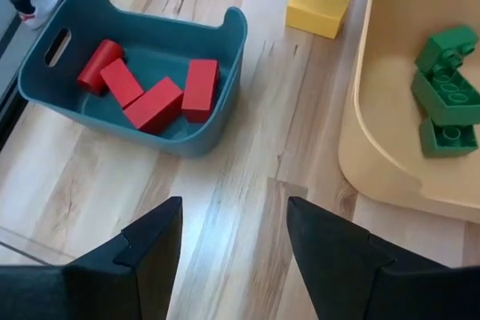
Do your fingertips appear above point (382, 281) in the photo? Yes.
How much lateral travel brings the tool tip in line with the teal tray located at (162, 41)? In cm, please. Best guess: 7 centimetres to the left.
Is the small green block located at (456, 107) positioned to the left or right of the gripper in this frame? Right.
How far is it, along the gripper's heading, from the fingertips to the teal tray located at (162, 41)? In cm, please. 27 centimetres ahead.
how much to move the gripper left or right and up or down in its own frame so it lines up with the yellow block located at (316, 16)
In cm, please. It's 11 centimetres to the right and 10 centimetres up.
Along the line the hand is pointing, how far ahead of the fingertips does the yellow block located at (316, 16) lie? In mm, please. 249 millimetres from the fingertips.
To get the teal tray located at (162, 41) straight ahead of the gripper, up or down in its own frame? To aim directly at the teal tray located at (162, 41), the end effector must shift, in its own frame, up.
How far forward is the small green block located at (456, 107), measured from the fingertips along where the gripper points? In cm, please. 13 centimetres from the fingertips.
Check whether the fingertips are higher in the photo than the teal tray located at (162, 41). No.
